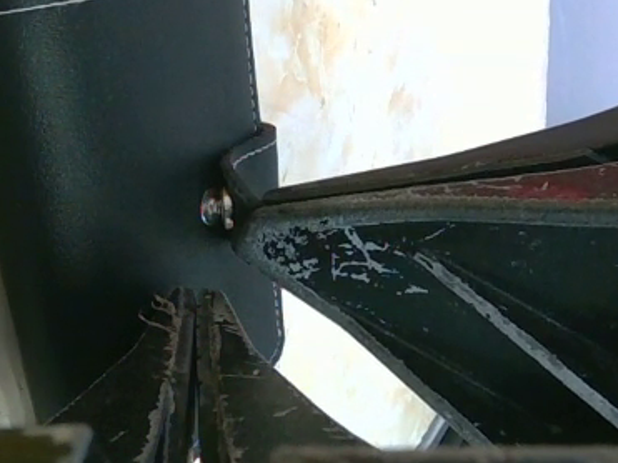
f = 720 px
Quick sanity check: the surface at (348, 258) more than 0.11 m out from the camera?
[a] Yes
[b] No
a
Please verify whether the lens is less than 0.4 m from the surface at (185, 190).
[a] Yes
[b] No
a
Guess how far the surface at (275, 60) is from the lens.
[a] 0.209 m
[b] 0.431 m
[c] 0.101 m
a
